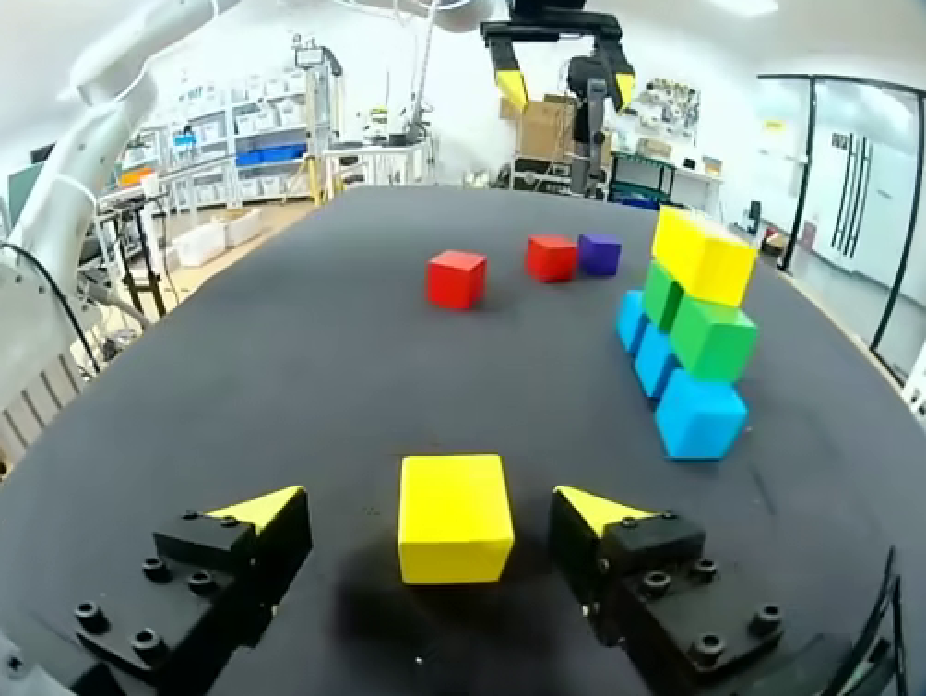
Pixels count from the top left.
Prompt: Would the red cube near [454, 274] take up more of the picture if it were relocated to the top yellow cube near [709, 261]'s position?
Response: yes

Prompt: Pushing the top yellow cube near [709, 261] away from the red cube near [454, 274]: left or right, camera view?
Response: right

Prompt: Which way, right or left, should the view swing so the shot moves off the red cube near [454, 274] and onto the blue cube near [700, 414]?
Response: right

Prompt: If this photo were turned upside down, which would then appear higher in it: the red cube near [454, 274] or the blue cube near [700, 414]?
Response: the blue cube

